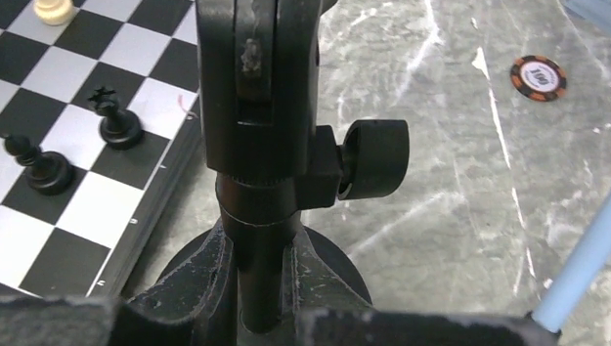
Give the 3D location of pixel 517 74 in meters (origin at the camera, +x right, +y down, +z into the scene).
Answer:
(0.153, -0.071, 0.313)

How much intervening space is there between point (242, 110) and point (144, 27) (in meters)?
0.236

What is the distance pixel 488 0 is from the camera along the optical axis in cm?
34.7

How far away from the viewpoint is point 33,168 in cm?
21.7

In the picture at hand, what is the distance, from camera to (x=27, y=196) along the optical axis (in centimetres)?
22.7

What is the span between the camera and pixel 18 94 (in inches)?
9.98

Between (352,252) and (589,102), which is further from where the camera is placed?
(589,102)

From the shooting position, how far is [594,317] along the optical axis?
9.61 inches

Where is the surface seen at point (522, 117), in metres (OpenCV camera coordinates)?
(0.150, -0.038, 0.300)

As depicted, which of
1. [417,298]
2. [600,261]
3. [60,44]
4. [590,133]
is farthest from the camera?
[590,133]

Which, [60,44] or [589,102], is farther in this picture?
[589,102]

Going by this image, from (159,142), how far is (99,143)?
36mm

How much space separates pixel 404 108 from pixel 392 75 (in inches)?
1.14

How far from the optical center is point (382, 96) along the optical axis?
29.9 cm

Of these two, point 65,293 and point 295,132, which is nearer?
point 295,132

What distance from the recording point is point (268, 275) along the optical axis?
0.305ft

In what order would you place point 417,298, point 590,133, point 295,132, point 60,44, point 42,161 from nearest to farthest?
point 295,132
point 42,161
point 417,298
point 60,44
point 590,133

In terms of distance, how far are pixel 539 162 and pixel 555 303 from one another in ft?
0.359

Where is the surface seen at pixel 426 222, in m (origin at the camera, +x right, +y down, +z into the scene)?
(0.074, 0.030, 0.261)

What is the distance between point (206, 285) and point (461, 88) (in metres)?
0.271

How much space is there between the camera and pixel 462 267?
25.1 cm

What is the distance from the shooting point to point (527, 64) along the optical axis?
0.316 m

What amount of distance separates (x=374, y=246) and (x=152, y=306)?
0.193m
